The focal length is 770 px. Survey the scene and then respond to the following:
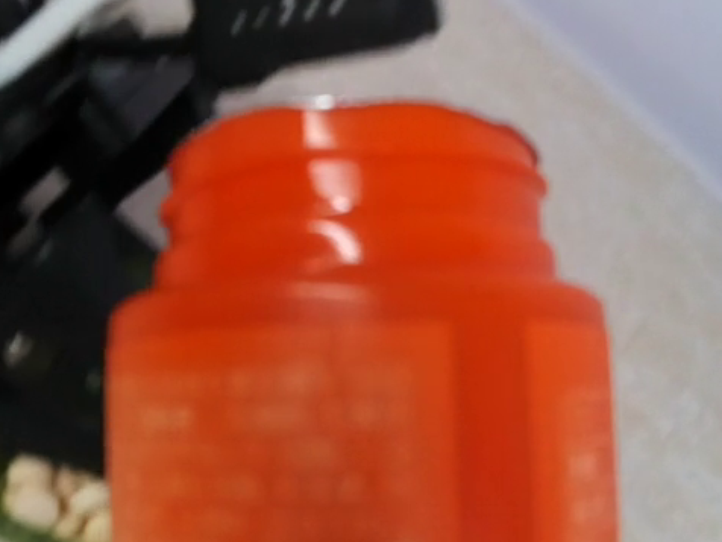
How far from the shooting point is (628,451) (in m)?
0.304

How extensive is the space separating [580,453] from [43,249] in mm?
105

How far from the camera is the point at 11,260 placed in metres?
0.141

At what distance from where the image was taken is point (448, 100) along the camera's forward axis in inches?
16.22

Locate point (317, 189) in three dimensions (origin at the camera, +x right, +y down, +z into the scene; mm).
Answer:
(-4, -7, 64)

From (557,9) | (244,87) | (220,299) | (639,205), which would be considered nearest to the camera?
(220,299)

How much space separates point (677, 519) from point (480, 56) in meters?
0.293

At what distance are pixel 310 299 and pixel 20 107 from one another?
11.4 cm

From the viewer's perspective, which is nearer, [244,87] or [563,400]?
[563,400]

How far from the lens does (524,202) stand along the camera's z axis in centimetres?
7.3

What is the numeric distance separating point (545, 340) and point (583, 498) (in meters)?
0.014

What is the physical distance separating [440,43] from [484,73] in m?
0.032

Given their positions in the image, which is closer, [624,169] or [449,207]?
[449,207]

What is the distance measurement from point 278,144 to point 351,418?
0.080 ft

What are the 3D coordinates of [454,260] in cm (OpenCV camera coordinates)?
(0.8, -0.1, 6.4)

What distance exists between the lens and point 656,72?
52.7 cm

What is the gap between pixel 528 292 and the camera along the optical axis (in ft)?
0.211

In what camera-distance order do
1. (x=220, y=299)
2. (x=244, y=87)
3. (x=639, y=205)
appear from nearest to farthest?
(x=220, y=299) < (x=244, y=87) < (x=639, y=205)

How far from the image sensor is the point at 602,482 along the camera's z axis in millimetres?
68

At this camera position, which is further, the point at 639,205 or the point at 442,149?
the point at 639,205

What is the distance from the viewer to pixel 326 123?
65 millimetres

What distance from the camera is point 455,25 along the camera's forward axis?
0.477m

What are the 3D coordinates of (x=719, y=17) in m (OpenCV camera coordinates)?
(0.245, -0.172, 0.485)
